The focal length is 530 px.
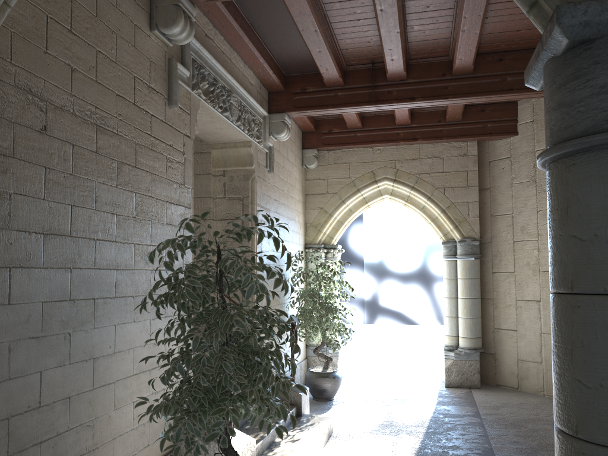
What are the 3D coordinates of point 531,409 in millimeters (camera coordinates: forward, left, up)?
(5159, -2228, -1545)

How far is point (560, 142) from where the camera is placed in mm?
881

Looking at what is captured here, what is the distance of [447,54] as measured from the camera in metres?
4.79

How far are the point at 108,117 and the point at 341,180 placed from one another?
14.3 feet

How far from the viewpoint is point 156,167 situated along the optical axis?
3.00 meters

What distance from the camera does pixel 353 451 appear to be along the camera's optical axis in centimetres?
398

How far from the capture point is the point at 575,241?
2.79ft

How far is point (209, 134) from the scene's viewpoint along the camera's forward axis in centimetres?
446

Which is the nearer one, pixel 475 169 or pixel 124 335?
pixel 124 335

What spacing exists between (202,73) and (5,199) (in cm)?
205

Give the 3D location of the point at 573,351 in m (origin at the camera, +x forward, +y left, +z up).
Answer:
(0.85, -0.44, -0.16)

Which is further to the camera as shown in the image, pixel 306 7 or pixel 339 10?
pixel 339 10

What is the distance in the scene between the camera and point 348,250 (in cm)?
848

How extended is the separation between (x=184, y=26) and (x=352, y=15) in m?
1.58

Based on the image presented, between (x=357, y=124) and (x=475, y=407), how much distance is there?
3.45 meters

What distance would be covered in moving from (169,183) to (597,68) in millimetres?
2656

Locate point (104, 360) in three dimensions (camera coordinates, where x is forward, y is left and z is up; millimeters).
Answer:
(2480, 942, -507)

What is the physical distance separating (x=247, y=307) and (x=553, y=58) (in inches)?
81.8

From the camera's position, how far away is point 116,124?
2621 millimetres

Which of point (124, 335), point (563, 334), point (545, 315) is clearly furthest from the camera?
point (545, 315)

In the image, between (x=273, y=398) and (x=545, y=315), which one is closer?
(x=273, y=398)

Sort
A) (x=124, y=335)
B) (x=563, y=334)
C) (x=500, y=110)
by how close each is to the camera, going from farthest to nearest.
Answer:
1. (x=500, y=110)
2. (x=124, y=335)
3. (x=563, y=334)

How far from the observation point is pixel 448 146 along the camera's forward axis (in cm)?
638
